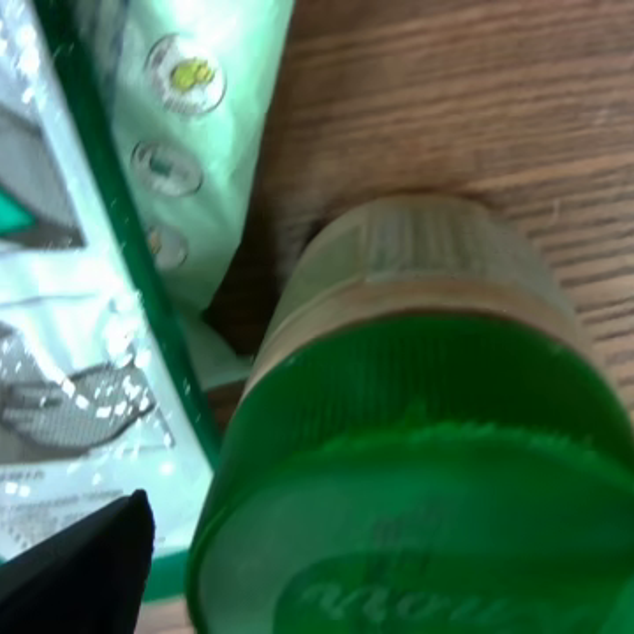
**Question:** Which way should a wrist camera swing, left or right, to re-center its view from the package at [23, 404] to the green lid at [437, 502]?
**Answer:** Right

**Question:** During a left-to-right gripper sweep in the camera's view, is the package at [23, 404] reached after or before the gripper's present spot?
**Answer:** Before

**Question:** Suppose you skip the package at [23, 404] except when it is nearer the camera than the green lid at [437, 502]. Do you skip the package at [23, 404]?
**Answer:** Yes

